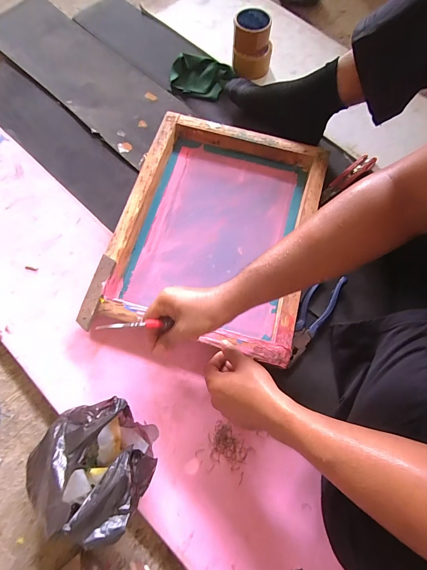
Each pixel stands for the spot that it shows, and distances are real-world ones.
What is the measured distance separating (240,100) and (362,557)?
2.656 ft

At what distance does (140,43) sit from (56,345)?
0.792m

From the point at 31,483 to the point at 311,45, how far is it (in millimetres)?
1056

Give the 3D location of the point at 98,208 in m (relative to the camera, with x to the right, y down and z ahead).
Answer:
(-0.235, -0.153, 0.610)

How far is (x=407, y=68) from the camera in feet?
1.595

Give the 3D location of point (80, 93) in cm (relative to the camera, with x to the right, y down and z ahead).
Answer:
(-30.2, -43.1, 69.1)

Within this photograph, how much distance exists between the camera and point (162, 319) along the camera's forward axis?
393 millimetres

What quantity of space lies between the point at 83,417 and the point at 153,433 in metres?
0.110

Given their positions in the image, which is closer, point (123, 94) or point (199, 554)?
point (199, 554)

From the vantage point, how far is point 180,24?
80.4 cm

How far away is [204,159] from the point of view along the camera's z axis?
0.634m

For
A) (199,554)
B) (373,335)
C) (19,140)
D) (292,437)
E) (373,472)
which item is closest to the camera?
(373,472)

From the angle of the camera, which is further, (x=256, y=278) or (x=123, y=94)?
(x=123, y=94)

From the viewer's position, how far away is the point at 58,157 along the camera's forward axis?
64.6 centimetres

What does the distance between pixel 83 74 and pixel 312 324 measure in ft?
2.466

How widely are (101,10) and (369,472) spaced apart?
1128 millimetres

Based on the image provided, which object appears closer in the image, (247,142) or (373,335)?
(373,335)

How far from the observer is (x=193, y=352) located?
0.501m

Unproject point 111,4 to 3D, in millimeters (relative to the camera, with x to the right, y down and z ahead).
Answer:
(-270, -736, 815)

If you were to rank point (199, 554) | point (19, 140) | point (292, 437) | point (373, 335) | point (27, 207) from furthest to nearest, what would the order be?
point (19, 140) → point (27, 207) → point (373, 335) → point (199, 554) → point (292, 437)

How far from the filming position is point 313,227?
359 mm

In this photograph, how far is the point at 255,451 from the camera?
1.471ft

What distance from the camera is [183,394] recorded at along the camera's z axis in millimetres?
483
